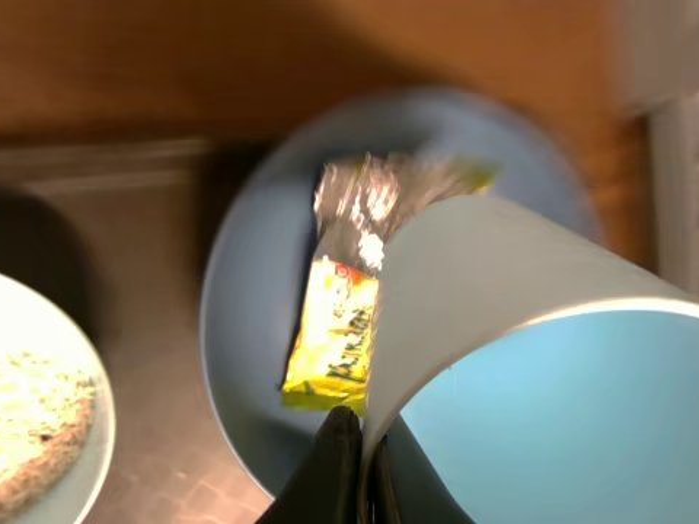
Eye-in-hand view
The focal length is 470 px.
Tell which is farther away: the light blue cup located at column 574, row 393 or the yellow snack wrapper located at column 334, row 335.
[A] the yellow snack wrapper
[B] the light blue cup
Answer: [A] the yellow snack wrapper
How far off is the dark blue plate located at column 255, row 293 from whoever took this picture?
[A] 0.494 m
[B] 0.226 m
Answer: [B] 0.226 m
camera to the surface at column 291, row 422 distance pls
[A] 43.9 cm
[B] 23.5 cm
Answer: [B] 23.5 cm
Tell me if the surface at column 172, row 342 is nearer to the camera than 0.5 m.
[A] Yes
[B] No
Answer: [A] Yes
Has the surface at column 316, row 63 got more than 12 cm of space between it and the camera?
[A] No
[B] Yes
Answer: [B] Yes
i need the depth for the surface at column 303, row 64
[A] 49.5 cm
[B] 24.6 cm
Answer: [B] 24.6 cm
